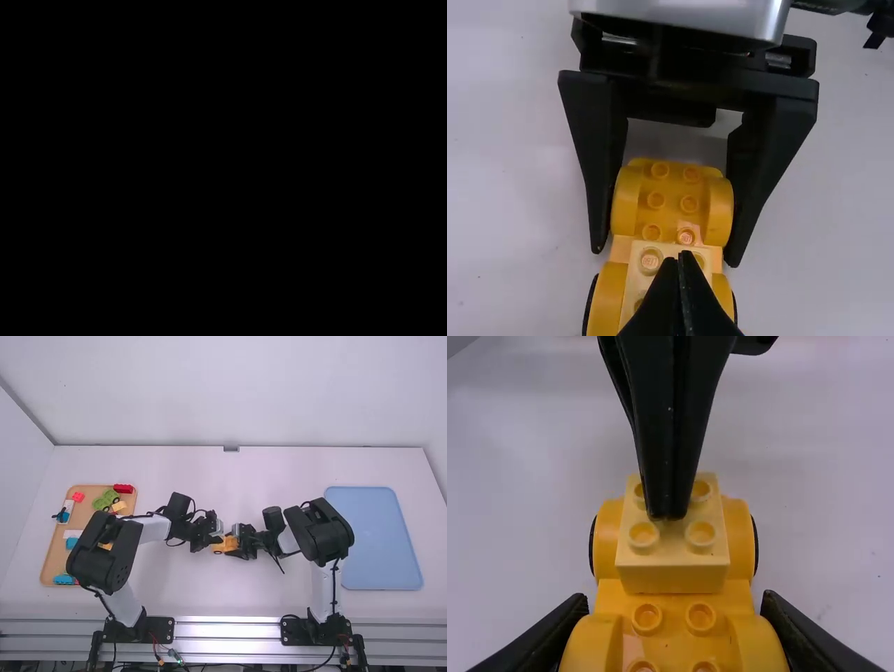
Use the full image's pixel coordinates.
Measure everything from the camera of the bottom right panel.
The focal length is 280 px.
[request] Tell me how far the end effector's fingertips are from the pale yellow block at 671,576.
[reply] ~2.4 cm
